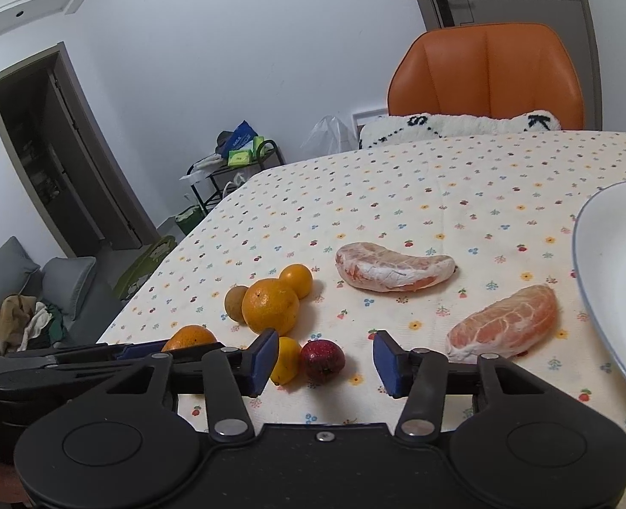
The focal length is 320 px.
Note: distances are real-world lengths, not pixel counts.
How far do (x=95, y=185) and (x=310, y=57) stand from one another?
7.227 feet

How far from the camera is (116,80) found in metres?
1.881

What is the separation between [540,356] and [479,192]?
181 mm

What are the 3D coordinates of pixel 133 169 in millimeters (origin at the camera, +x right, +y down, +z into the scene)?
(-1548, -731, 2364)

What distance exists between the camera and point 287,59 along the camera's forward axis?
1.509 m

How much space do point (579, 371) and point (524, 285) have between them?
0.070m

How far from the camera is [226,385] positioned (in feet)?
0.242

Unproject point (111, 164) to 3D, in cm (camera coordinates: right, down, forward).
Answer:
(-168.5, -75.5, 219.5)

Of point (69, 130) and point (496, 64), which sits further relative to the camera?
point (69, 130)

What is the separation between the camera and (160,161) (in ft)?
7.518

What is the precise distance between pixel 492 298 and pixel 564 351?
0.194 feet

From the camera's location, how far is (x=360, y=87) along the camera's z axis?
149.5 cm

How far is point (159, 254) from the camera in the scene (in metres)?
2.354

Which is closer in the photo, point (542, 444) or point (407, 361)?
point (542, 444)

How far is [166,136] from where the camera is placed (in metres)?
2.111

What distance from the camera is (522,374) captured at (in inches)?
2.71

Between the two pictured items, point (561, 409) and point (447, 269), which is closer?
point (561, 409)

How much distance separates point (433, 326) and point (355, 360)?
50 mm

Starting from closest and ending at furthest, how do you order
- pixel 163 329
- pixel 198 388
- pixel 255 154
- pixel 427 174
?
pixel 198 388
pixel 163 329
pixel 427 174
pixel 255 154

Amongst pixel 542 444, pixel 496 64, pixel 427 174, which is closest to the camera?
pixel 542 444

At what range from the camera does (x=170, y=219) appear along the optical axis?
268.6cm

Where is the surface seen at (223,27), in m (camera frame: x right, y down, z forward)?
(-0.534, -1.319, 1.457)

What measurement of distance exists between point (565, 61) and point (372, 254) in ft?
1.966
